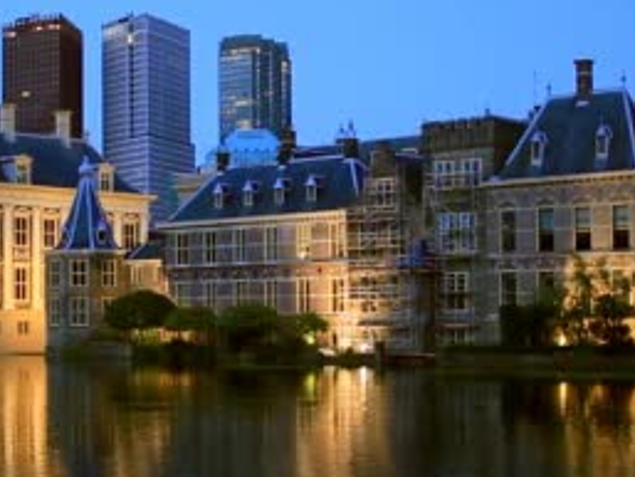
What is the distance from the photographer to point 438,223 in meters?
79.7

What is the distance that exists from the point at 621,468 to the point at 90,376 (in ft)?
139

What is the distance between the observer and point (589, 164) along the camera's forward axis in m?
74.1

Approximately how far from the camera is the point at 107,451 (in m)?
31.4

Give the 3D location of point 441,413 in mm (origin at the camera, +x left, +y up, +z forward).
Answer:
(-3422, -4879, 41725)

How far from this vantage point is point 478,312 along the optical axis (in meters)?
77.8

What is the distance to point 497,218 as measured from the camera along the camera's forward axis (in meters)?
76.8

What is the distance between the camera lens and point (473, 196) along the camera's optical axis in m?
78.5

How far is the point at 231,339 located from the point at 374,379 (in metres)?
17.2

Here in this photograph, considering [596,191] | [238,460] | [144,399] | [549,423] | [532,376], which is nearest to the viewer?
[238,460]

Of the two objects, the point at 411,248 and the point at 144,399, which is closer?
the point at 144,399

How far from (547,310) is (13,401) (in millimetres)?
28507

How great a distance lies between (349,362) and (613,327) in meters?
13.1

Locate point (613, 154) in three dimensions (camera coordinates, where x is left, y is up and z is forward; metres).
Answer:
(-14.24, 4.02, 73.58)

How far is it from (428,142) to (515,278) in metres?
9.48

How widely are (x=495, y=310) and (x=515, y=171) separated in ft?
23.2

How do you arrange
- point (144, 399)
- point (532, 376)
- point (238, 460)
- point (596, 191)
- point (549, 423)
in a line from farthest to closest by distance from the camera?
point (596, 191) → point (532, 376) → point (144, 399) → point (549, 423) → point (238, 460)

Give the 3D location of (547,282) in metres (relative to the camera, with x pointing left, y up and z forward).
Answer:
(-11.33, -2.22, 74.99)

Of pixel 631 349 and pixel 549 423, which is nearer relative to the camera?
pixel 549 423

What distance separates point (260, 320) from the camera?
7604 centimetres

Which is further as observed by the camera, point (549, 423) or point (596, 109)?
point (596, 109)

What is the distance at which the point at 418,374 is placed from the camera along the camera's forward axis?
65011 millimetres

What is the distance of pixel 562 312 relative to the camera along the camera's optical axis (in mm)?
67701
